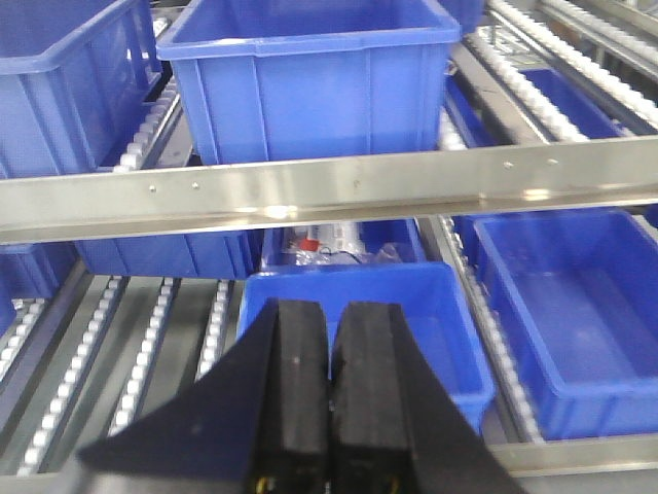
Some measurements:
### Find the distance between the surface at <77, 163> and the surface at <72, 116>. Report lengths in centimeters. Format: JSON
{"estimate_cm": 6}

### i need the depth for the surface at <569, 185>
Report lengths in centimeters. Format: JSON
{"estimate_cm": 67}

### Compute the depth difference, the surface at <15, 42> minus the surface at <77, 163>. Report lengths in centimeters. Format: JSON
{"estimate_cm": 20}

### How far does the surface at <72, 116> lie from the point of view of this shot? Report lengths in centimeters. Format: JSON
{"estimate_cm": 66}

